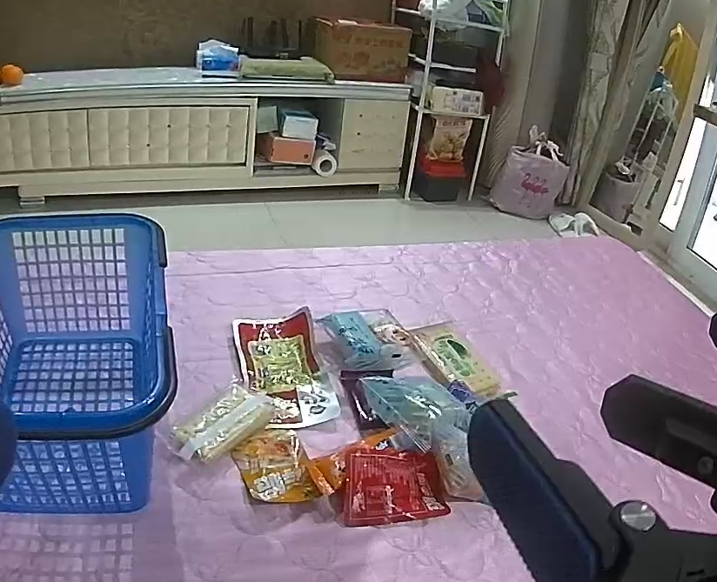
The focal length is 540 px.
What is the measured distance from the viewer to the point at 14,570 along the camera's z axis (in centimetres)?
26.1

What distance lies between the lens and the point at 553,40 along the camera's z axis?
6.050ft

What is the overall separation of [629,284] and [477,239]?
1.064 meters

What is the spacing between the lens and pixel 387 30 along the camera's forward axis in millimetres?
1720

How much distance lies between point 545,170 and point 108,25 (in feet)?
5.627

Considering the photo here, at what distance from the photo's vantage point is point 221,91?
5.114 feet

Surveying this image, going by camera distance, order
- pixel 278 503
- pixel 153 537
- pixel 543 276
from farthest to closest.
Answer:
pixel 543 276 > pixel 278 503 > pixel 153 537

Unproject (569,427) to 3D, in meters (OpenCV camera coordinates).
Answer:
(0.212, 0.134, 0.486)

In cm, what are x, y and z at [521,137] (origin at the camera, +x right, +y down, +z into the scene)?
(67.2, -58.5, 200.9)

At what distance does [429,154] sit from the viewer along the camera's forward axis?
1.934 m

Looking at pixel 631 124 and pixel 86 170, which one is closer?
pixel 86 170

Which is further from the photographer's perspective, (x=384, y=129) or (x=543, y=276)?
(x=384, y=129)

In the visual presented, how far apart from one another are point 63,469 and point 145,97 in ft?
4.811

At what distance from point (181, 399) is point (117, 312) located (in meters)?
0.114

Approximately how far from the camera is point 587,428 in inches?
19.18

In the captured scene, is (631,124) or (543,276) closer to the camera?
(543,276)

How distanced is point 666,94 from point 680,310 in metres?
2.297

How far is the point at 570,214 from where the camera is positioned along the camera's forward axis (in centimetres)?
210.5

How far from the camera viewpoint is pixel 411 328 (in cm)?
58.9

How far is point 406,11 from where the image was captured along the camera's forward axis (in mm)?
1832

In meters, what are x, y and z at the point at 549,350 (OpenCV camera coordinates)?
(0.225, 0.070, 0.593)

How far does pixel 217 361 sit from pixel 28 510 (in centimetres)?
22.8

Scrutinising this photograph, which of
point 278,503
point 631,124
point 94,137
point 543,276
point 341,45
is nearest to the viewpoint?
point 278,503
